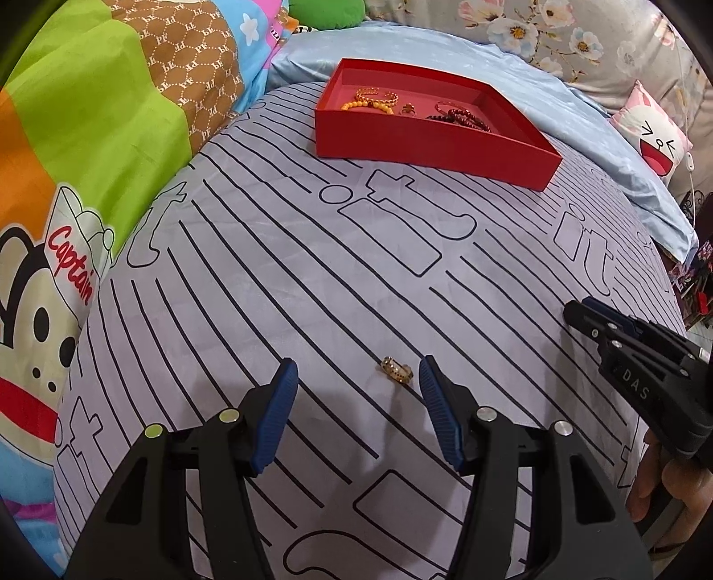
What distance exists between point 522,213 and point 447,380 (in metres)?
0.193

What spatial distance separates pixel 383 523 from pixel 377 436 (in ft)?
0.156

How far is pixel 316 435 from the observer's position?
0.119 meters

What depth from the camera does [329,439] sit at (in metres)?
0.119

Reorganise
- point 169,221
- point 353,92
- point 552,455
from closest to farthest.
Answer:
point 552,455
point 169,221
point 353,92

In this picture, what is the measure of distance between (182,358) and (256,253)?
81 mm

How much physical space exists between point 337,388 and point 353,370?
0.042ft

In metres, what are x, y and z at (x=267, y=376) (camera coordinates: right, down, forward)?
(-0.046, 0.045, 0.132)

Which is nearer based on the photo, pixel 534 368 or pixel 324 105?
pixel 534 368

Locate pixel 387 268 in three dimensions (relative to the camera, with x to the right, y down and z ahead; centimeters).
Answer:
(2.0, -1.3, 16.9)

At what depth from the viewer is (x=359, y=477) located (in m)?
0.109

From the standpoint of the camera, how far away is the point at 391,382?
5.32 inches

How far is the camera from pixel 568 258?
0.189 metres

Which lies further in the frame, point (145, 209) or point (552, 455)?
point (145, 209)

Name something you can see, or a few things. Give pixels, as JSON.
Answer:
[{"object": "small gold ring", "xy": [397, 370]}]

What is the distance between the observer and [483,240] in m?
0.187

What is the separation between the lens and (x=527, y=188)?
234 millimetres

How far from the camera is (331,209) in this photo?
19.2 centimetres
